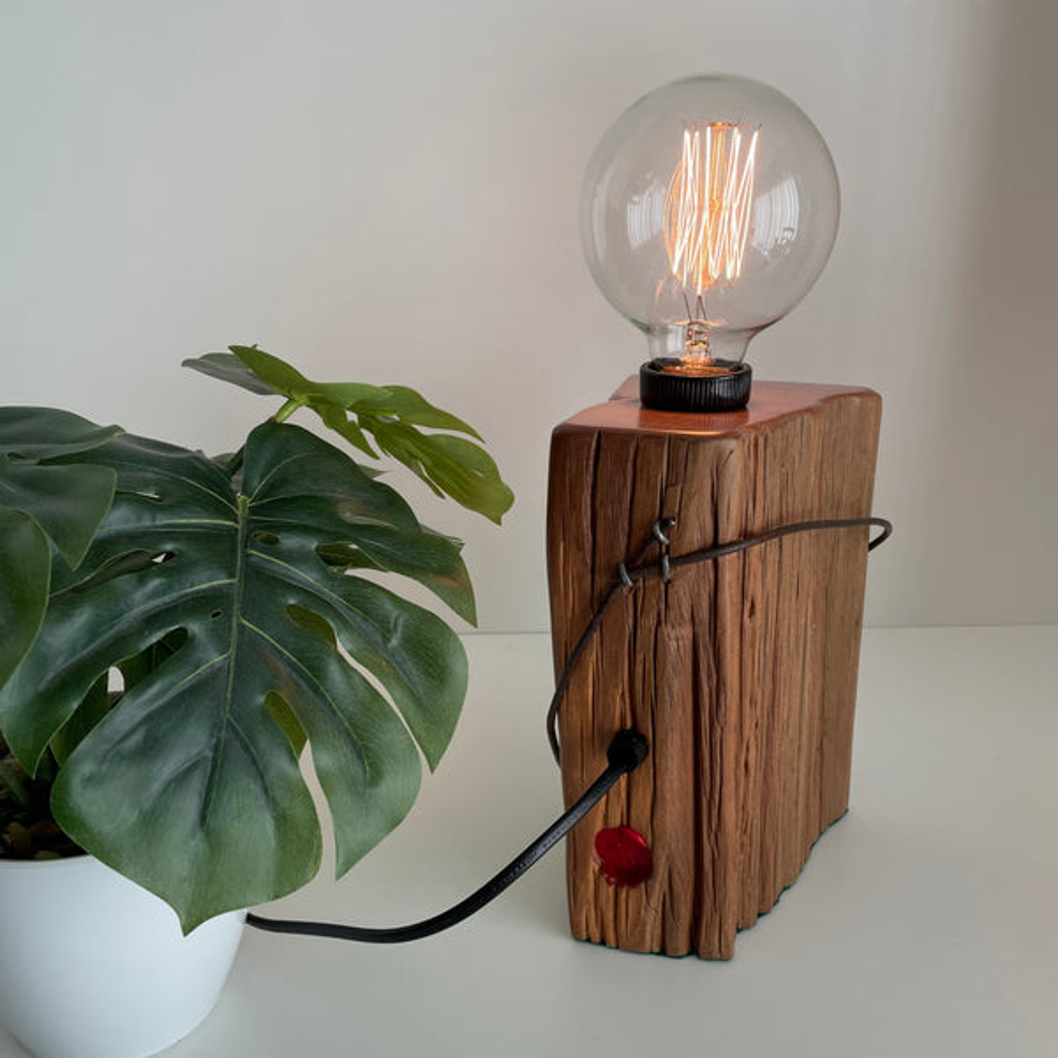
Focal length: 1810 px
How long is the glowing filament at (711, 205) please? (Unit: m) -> Probably 0.064m.
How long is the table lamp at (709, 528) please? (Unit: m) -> Probably 0.321m.
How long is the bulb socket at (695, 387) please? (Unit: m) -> Probably 0.040m.
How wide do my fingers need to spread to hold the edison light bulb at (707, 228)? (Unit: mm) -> Looks like 94mm.
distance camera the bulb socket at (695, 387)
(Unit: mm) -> Estimated at 658mm.
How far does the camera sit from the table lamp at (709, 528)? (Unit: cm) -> That's 62.7cm.
